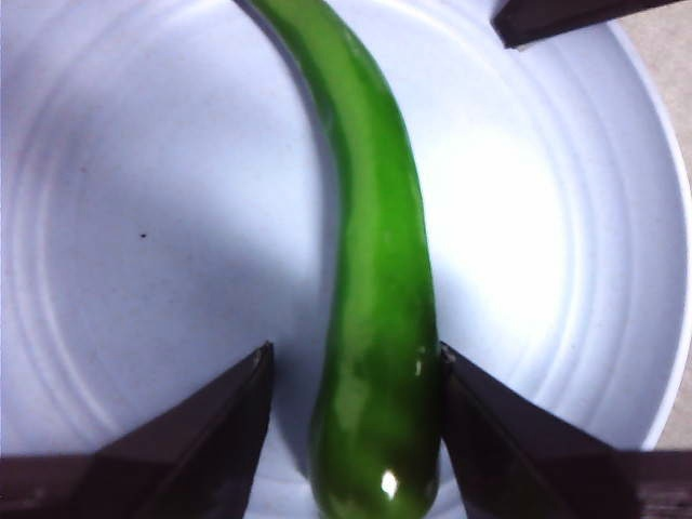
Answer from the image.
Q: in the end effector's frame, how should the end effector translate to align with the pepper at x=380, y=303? Right by 0.2 inches, then up by 0.8 inches.
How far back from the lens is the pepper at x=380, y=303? 4.6 inches.
